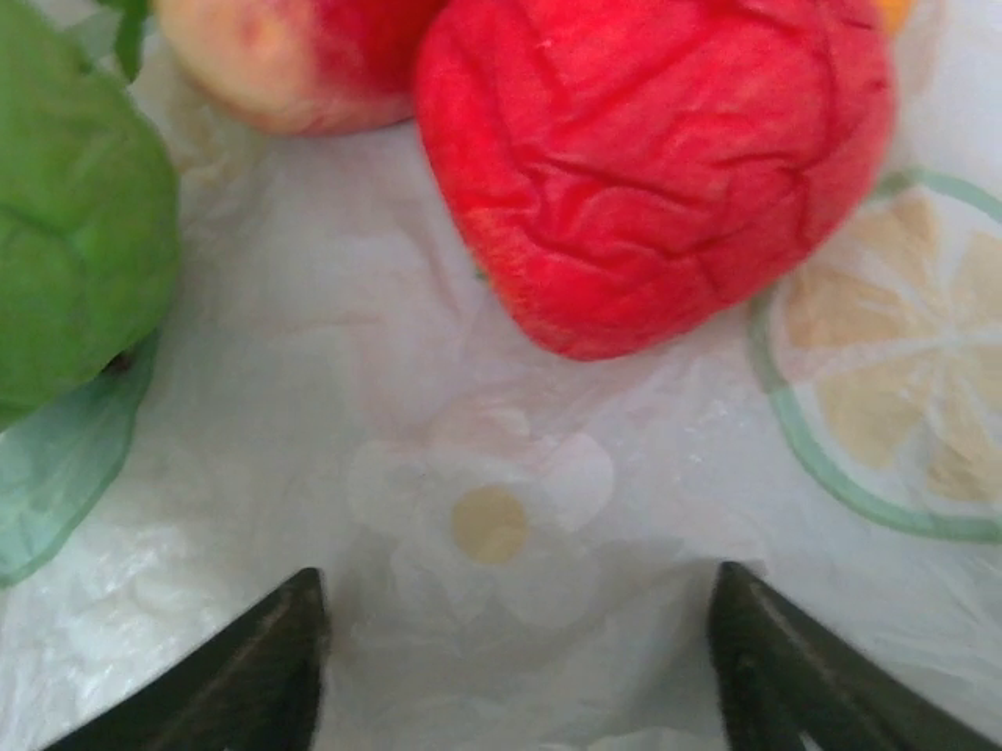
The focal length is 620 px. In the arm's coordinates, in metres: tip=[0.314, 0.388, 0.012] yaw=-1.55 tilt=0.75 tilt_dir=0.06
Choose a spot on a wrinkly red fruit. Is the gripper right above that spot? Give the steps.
Wrinkly red fruit: pixel (658, 157)
Where the gripper would land: (520, 599)
Offset right in the picture ~ 0.017 m
Offset up in the picture ~ 0.047 m
Picture right, in the arm's axes = (cos(yaw), sin(yaw)) = (cos(-1.55), sin(-1.55)) = (0.021, -1.000)
Picture up, in the arm's axes = (-sin(yaw), cos(yaw)) = (1.000, 0.021)
Move = offset right * picture right + offset up * picture up = 0.017 * (0.021, -1.000) + 0.047 * (1.000, 0.021) = (0.047, -0.016) m
Target = tip + move = (0.314, 0.388) + (0.047, -0.016) = (0.361, 0.372) m
Distance to move = sqrt(0.047**2 + (-0.016)**2) = 0.050 m
Lined up (within 0.02 m)? 0.050 >= 0.02, so no
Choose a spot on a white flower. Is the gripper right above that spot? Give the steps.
White flower: pixel (493, 524)
Where the gripper would land: (520, 599)
Offset right in the picture ~ -0.004 m
Offset up in the picture ~ 0.011 m
Picture right, in the arm's axes = (cos(yaw), sin(yaw)) = (cos(-1.55), sin(-1.55)) = (0.021, -1.000)
Picture up, in the arm's axes = (-sin(yaw), cos(yaw)) = (1.000, 0.021)
Move = offset right * picture right + offset up * picture up = -0.004 * (0.021, -1.000) + 0.011 * (1.000, 0.021) = (0.011, 0.004) m
Target = tip + move = (0.314, 0.388) + (0.011, 0.004) = (0.325, 0.392) m
Distance to move = sqrt(0.011**2 + 0.004**2) = 0.012 m
Lined up (within 0.02 m)? 0.012 < 0.02, so yes
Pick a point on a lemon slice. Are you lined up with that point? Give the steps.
Lemon slice: pixel (893, 360)
Where the gripper would land: (520, 599)
Offset right in the picture ~ 0.066 m
Offset up in the picture ~ 0.039 m
Picture right, in the arm's axes = (cos(yaw), sin(yaw)) = (cos(-1.55), sin(-1.55)) = (0.021, -1.000)
Picture up, in the arm's axes = (-sin(yaw), cos(yaw)) = (1.000, 0.021)
Move = offset right * picture right + offset up * picture up = 0.066 * (0.021, -1.000) + 0.039 * (1.000, 0.021) = (0.040, -0.065) m
Target = tip + move = (0.314, 0.388) + (0.040, -0.065) = (0.354, 0.323) m
Distance to move = sqrt(0.040**2 + (-0.065)**2) = 0.076 m
Lined up (within 0.02 m)? 0.076 >= 0.02, so no
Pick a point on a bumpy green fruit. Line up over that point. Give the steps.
Bumpy green fruit: pixel (71, 204)
Where the gripper would land: (520, 599)
Offset right in the picture ~ -0.053 m
Offset up in the picture ~ 0.047 m
Picture right, in the arm's axes = (cos(yaw), sin(yaw)) = (cos(-1.55), sin(-1.55)) = (0.021, -1.000)
Picture up, in the arm's axes = (-sin(yaw), cos(yaw)) = (1.000, 0.021)
Move = offset right * picture right + offset up * picture up = -0.053 * (0.021, -1.000) + 0.047 * (1.000, 0.021) = (0.046, 0.054) m
Target = tip + move = (0.314, 0.388) + (0.046, 0.054) = (0.360, 0.442) m
Distance to move = sqrt(0.046**2 + 0.054**2) = 0.071 m
Lined up before the move (within 0.02 m)? 0.071 >= 0.02, so no
